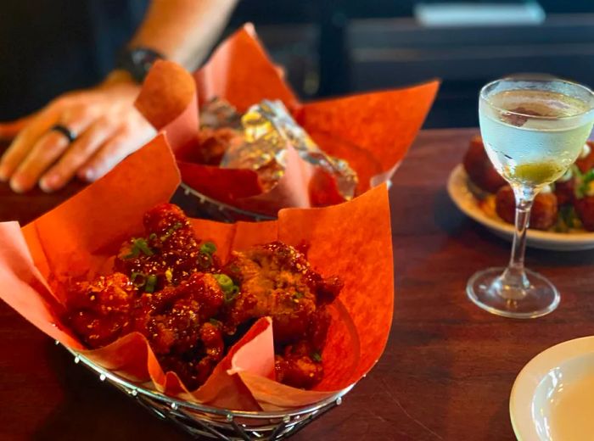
In three-dimensional space, how far apart are the spot at pixel (x=0, y=336) and the saucy fried chicken at pixel (x=207, y=300) (cm)? Answer in JSON.
=> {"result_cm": 18.6}
I want the one farther from the camera, the aluminum foil wrapper at pixel (x=275, y=144) or the saucy fried chicken at pixel (x=207, y=300). Answer in JSON.
=> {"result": "aluminum foil wrapper"}
What depth does the camera see the spot at pixel (x=66, y=275) at (cm)? Answer in JSON.
=> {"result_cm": 77.5}
